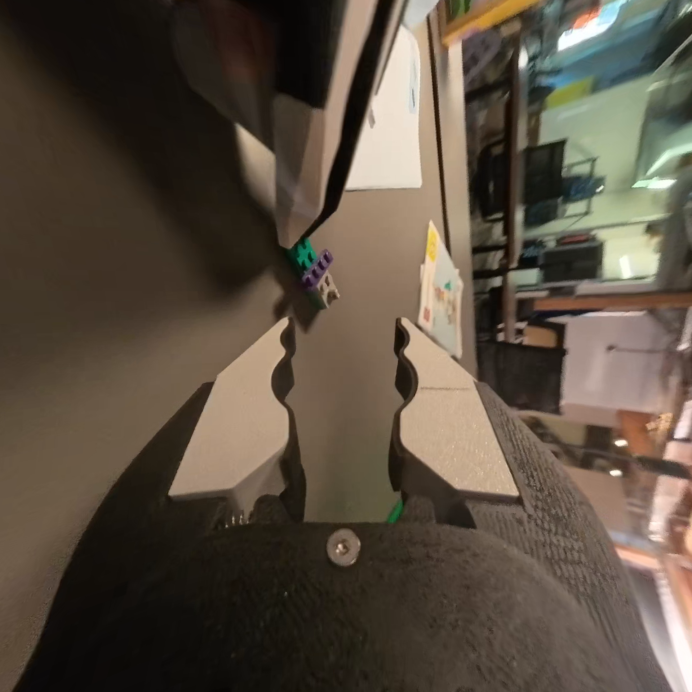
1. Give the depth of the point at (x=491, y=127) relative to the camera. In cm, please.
Maybe 409.7cm.
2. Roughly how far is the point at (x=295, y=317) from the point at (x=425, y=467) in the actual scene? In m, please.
Roughly 0.113m.
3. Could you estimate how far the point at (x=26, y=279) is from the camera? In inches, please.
3.0in or so.
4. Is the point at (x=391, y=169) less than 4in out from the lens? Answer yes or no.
no
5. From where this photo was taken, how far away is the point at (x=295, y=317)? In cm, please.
Approximately 16.0cm.
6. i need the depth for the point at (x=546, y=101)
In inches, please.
Around 178.7in.
